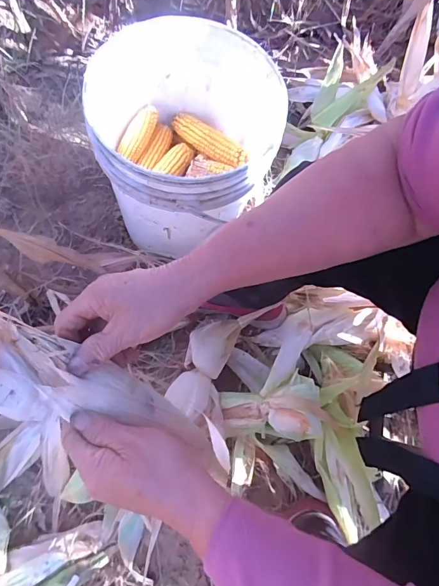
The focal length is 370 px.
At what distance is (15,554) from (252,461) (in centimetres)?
43.8

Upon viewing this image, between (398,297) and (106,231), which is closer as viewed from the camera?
(398,297)

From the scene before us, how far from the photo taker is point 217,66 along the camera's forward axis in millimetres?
634

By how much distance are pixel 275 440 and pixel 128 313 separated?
48.7 centimetres

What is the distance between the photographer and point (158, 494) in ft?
0.886

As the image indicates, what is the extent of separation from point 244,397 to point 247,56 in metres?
0.577

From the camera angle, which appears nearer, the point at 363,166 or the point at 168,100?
the point at 363,166

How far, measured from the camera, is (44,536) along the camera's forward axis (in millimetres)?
676

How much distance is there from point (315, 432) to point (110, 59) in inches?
28.26

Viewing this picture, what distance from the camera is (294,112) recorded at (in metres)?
1.031

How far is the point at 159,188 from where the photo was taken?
0.509 m

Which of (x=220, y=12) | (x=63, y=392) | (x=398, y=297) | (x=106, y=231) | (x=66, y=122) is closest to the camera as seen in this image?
(x=63, y=392)

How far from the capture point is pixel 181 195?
51.5 centimetres

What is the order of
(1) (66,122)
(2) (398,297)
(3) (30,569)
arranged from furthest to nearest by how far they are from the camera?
(1) (66,122) > (3) (30,569) > (2) (398,297)

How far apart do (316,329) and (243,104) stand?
45.6 centimetres

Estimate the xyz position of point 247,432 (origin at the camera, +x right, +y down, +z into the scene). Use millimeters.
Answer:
(46, 240, 667)

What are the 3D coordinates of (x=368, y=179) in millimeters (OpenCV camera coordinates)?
(120, -93, 302)

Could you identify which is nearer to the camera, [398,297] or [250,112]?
[398,297]

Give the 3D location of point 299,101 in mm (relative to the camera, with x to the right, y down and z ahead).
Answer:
(221, -535, 1016)

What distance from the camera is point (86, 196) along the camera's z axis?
0.899m

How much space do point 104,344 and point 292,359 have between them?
1.524 ft

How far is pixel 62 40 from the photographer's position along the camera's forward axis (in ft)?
3.413

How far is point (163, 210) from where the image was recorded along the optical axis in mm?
554
